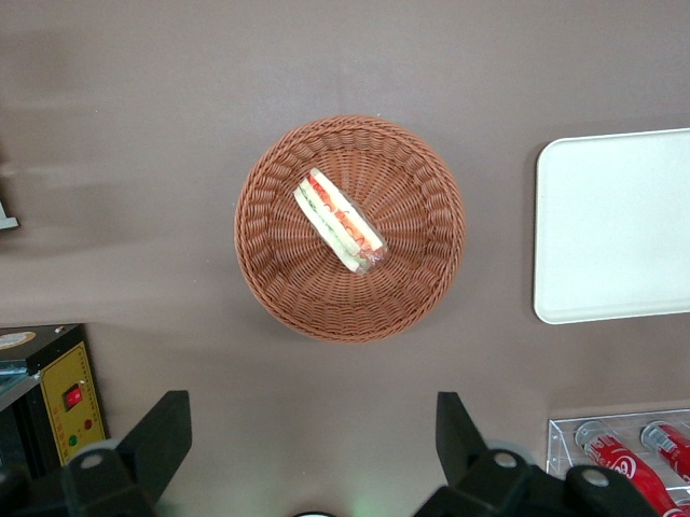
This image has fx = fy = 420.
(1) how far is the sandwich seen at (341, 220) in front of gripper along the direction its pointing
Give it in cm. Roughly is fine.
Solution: 33
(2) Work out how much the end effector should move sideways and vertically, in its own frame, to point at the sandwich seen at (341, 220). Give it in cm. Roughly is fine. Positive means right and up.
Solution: 1, 5
